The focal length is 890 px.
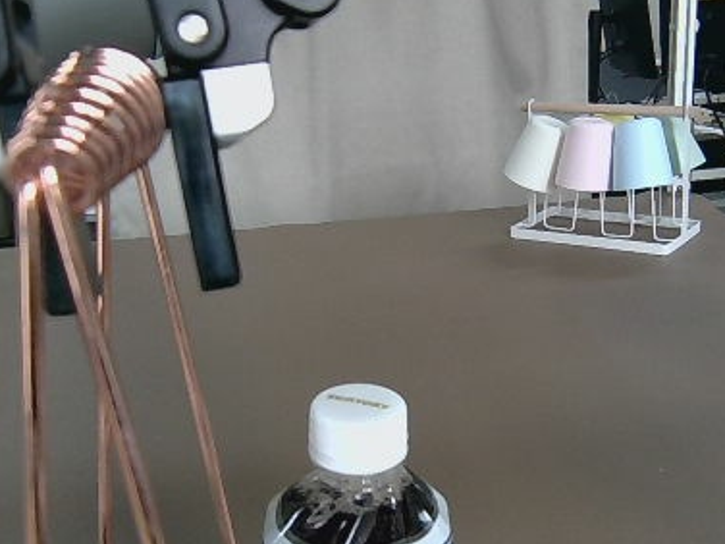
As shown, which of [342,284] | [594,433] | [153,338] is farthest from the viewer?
[342,284]

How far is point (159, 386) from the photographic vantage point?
0.84 m

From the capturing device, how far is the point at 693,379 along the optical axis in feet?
2.48

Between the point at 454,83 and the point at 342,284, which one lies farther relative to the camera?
the point at 454,83

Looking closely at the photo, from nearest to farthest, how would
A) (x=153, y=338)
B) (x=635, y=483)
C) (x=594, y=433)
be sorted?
(x=635, y=483) → (x=594, y=433) → (x=153, y=338)

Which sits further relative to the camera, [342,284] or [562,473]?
[342,284]

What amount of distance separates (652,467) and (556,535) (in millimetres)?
111

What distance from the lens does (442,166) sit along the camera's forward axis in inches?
78.32

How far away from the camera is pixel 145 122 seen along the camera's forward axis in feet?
0.51

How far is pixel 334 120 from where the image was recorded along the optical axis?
1.95 m

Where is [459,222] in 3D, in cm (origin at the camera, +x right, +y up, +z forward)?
(14.7, 7.4, 134.0)

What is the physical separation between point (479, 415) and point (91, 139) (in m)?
0.62

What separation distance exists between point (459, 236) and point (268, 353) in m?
0.46

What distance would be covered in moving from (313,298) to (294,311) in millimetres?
47

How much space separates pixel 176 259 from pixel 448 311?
1.494 feet

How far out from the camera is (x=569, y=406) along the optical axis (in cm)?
73.0

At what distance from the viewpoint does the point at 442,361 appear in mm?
842

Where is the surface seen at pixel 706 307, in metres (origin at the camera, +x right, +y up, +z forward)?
(0.363, -0.037, 0.916)

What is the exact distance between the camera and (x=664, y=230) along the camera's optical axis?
3.902 feet

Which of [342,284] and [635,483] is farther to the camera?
[342,284]

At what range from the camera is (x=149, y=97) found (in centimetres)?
15.8

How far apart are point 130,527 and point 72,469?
0.11m

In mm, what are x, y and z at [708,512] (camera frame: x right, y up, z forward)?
(228, -158, 566)
